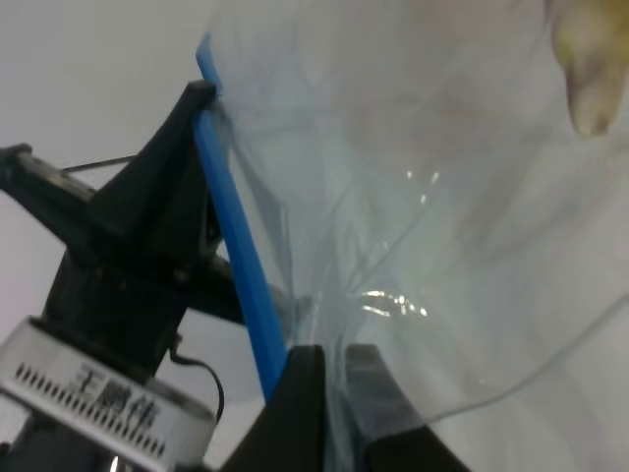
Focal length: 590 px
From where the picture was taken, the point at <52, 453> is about 89 mm away.
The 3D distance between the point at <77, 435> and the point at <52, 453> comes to 9 mm.
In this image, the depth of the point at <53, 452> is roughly 89 mm.
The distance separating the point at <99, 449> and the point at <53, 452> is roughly 16 mm.
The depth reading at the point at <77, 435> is 98 mm.
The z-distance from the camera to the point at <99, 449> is 105 mm.
